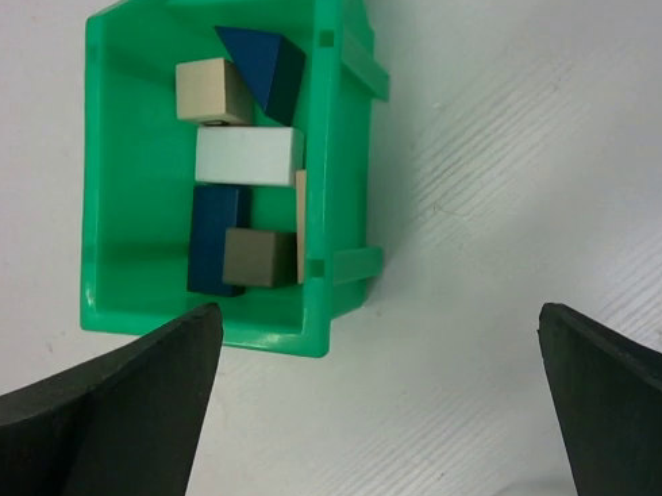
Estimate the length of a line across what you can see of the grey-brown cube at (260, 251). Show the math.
Real span ≈ 2.7 cm
Edge pixels: (260, 230), (260, 287)
Apparent span = 287 - 230 = 57 px
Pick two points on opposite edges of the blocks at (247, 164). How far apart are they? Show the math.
Real span ≈ 3.0 cm
Edge pixels: (247, 186), (249, 126)
Apparent span = √((249 - 247)² + (186 - 126)²) = 60 px
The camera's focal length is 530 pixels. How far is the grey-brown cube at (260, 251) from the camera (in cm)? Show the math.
Depth = focal length · real span / apparent span = 530 · 2.7 / 57 = 25.1 cm
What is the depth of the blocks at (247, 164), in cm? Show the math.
Depth = focal length · real span / apparent span = 530 · 3.0 / 60 = 26.5 cm
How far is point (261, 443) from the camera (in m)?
0.290
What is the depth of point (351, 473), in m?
0.275
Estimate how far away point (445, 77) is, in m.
0.252
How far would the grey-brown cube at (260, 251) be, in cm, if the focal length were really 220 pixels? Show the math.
Depth = focal length · real span / apparent span = 220 · 2.7 / 57 = 10.4 cm
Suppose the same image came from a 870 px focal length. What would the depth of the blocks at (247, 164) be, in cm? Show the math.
Depth = focal length · real span / apparent span = 870 · 3.0 / 60 = 43.5 cm
